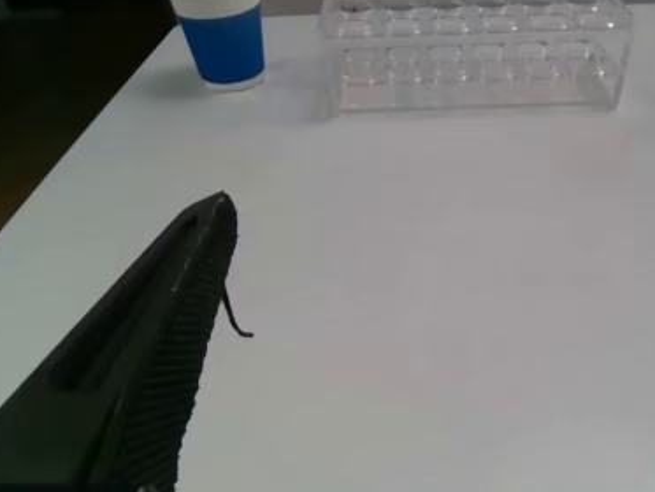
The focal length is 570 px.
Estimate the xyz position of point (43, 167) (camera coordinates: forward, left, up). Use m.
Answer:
(1.954, 0.909, 0.255)

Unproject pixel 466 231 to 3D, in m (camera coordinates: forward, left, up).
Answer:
(0.342, -0.086, 0.009)

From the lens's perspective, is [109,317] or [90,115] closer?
[109,317]

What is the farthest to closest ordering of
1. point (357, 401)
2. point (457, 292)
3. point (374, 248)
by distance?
point (374, 248) → point (457, 292) → point (357, 401)

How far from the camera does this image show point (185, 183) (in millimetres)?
415

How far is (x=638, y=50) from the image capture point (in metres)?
0.510

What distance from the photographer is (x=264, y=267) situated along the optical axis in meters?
0.339

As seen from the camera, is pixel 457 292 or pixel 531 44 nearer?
pixel 457 292

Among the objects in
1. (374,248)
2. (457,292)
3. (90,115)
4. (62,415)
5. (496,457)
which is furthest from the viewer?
(90,115)

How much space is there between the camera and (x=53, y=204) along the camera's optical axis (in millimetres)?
411

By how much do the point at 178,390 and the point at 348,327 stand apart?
210 mm

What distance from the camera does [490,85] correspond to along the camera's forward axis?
17.42 inches

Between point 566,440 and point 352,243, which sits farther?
point 352,243

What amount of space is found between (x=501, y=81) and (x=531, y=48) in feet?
0.111

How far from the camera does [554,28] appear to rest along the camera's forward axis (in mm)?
411

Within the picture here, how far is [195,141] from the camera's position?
0.457m

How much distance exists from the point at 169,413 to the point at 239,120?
1.351 ft

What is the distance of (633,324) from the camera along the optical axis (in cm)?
27.2

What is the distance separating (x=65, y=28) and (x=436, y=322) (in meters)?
3.118

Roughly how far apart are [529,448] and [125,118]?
41.3cm

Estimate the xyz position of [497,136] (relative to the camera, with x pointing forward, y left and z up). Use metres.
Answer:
(0.420, -0.131, 0.084)

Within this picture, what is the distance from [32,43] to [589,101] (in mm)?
2969

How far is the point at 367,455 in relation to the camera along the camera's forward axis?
24.1cm
